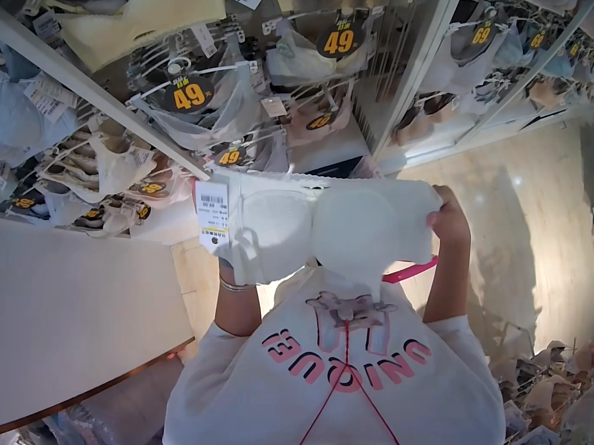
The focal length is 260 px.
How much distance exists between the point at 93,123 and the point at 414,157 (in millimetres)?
1508

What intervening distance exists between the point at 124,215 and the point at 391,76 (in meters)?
1.08

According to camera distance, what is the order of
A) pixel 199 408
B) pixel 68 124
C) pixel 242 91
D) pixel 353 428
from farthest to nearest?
pixel 242 91
pixel 68 124
pixel 199 408
pixel 353 428

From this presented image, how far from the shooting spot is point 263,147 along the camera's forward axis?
82.6 centimetres

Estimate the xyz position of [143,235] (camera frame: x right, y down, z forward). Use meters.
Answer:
(-0.797, 0.070, 1.203)

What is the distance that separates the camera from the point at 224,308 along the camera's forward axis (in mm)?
413

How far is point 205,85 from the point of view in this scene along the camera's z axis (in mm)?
420

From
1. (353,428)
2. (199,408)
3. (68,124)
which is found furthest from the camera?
(68,124)

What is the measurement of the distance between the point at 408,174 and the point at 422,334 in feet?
4.48

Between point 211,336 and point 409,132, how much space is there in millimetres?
892

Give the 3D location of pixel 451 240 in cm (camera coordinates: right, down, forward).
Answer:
(21.4, 2.5, 31.7)

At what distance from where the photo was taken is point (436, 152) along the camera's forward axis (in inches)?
54.90

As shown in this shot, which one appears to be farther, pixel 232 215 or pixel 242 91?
pixel 242 91

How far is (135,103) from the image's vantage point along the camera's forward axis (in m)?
0.40

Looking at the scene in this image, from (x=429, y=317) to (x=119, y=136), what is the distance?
0.78m

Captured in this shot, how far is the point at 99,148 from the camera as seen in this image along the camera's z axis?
0.44m

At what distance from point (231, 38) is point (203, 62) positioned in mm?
136

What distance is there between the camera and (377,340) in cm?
28.8

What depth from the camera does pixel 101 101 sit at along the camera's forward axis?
0.33m

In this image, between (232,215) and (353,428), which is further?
(232,215)

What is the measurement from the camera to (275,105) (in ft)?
1.87

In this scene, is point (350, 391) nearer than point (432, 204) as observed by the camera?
Yes

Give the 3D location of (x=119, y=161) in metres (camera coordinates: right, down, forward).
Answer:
(-0.430, -0.149, 0.517)
